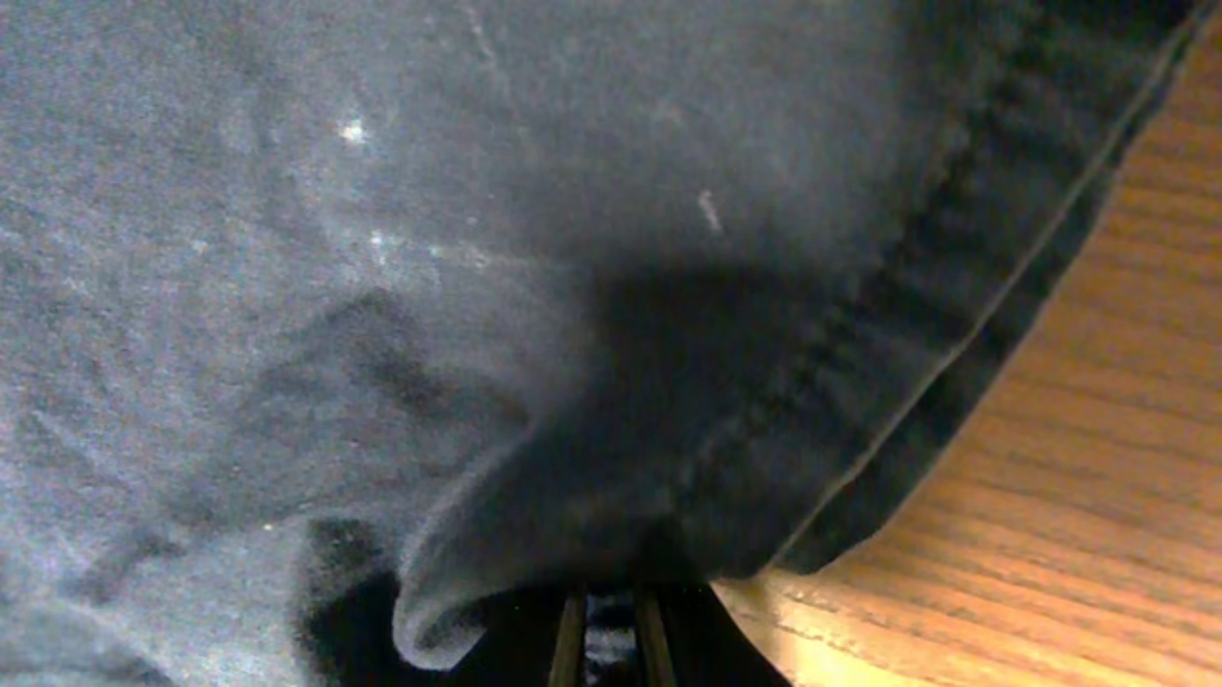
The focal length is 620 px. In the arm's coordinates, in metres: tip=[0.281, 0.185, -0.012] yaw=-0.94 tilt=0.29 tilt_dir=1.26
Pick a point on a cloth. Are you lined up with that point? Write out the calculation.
Cloth: pixel (520, 292)
Spot straight below the gripper: (604, 568)
Error right in the picture: about -0.012 m
Error up in the picture: about 0.042 m
Picture right, in the arm's axes = (cos(yaw), sin(yaw)) = (cos(-0.94), sin(-0.94)) = (0.590, -0.808)
Picture up, in the arm's axes = (-sin(yaw), cos(yaw)) = (0.808, 0.590)
Move = error right * picture right + error up * picture up = -0.012 * (0.590, -0.808) + 0.042 * (0.808, 0.590) = (0.027, 0.034) m
Target = tip + move = (0.281, 0.185) + (0.027, 0.034) = (0.308, 0.219) m
Distance to move = sqrt(0.027^2 + 0.034^2) = 0.043 m
Lined up (within 0.02 m)? 0.043 >= 0.02, so no
